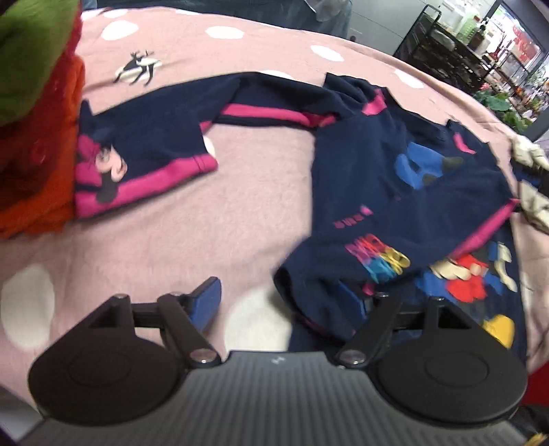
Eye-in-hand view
Which is more close to camera, the point at (204, 276) or the point at (153, 135)? Answer in JSON. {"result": "point at (204, 276)"}
Could you tell me how far apart the point at (153, 135) and the point at (307, 87) really are? Give it in centimeters. Round it. Answer in JSON. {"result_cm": 18}
Find which of the point at (226, 9) and the point at (147, 47) lies farther from the camera. Answer in JSON. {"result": "point at (226, 9)"}
I'd like to know the distance between the point at (434, 209) and the point at (147, 47). Give it in centimeters. Round it. Answer in JSON. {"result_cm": 46}
What distance separates the point at (130, 143) from the camera? Give it in centimeters. Round it. Answer in JSON. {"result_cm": 20}
Looking at this photo, what's the depth of the point at (307, 87)? Give it in centimeters. Round it. Answer in JSON. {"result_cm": 26}
